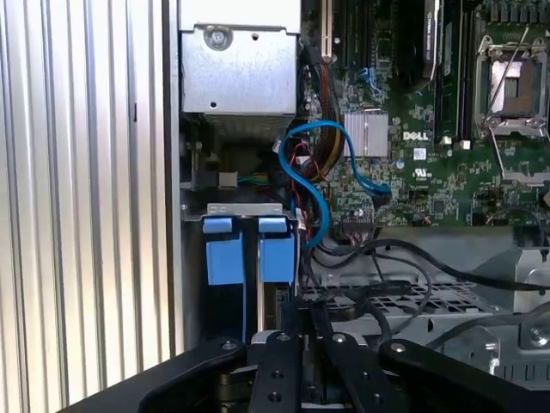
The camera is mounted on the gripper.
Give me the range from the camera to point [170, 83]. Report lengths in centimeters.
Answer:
18 cm
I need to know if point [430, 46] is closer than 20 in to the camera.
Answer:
Yep
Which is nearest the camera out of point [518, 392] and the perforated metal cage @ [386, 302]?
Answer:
Point [518, 392]
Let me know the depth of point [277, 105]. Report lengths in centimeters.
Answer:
19 cm
